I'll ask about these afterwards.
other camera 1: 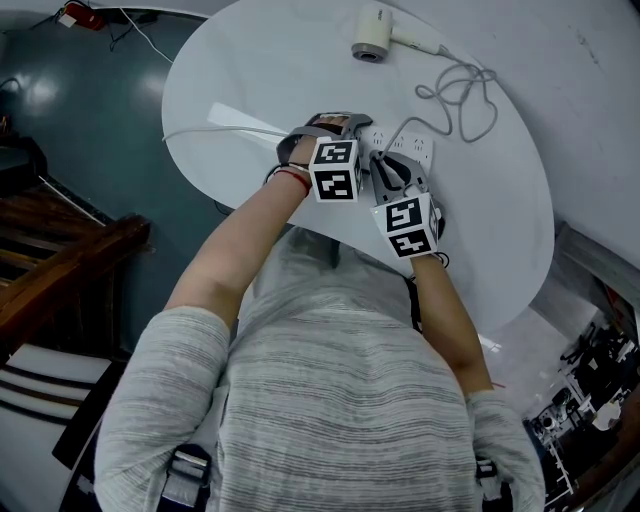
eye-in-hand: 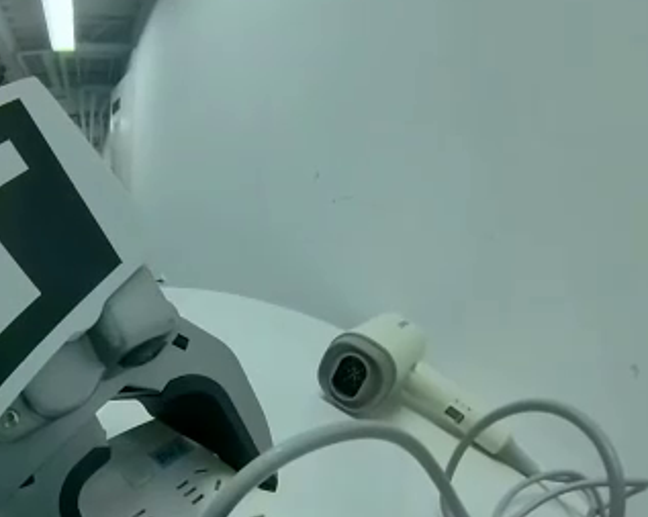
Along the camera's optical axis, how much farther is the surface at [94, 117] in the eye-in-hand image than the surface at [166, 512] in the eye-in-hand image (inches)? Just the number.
125.1
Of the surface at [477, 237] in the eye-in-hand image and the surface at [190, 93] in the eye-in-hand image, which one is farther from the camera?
surface at [190, 93] in the eye-in-hand image
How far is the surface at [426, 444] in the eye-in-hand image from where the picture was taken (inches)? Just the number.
10.0
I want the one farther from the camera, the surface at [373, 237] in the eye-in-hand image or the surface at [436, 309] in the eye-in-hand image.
surface at [373, 237] in the eye-in-hand image
